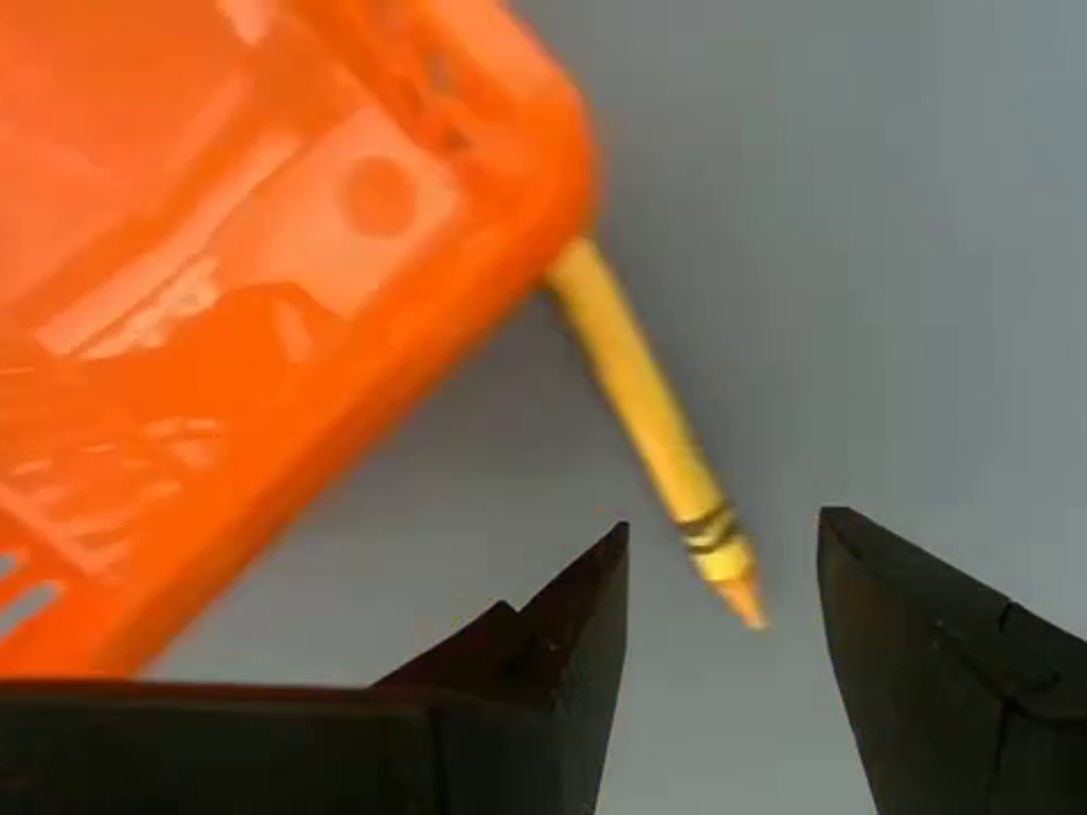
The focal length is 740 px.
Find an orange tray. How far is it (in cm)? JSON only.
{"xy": [157, 318], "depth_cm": 11.2}
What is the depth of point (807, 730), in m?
0.14
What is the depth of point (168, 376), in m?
0.11
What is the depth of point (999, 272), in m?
0.12
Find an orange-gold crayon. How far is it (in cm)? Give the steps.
Pixel: (644, 419)
Endpoints: (564, 248), (765, 628)
Size in the image = sqrt((765 - 564)^2 + (628 - 248)^2) = 430 px
Real size: about 7.4 cm
Depth = focal length * real size / size in the image = 740 * 7.4 / 430 = 12.7 cm
